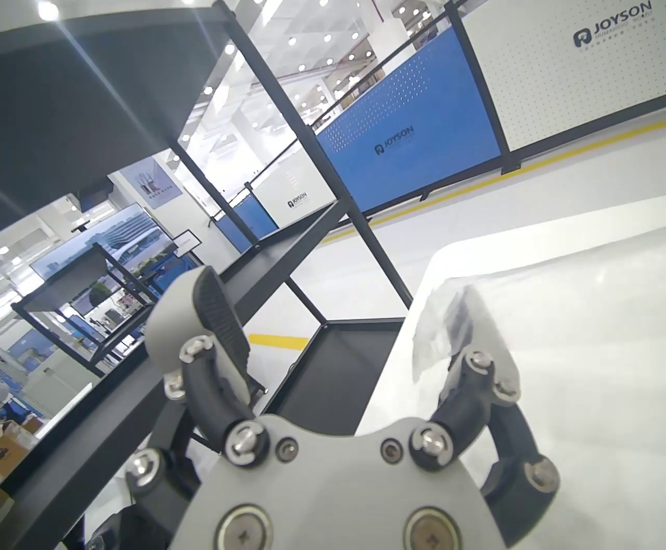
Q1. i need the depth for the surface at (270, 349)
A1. 179.0 cm.

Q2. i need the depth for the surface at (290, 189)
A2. 297.9 cm.

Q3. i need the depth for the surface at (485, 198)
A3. 177.6 cm.

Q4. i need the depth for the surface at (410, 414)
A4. 19.1 cm.

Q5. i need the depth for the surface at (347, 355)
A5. 66.6 cm.

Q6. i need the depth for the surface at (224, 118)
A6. 406.5 cm.

